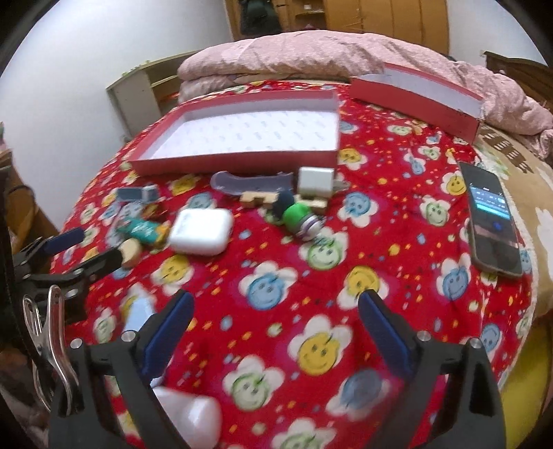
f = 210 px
Prompt: how much deeper in the frame is point [384, 312] than point [131, 338]
Response: 0.022 m

Prompt: i need the depth for point [147, 201]
Response: 0.212 m

Prompt: Estimate the distance from the camera to point [373, 186].
Response: 0.186 m

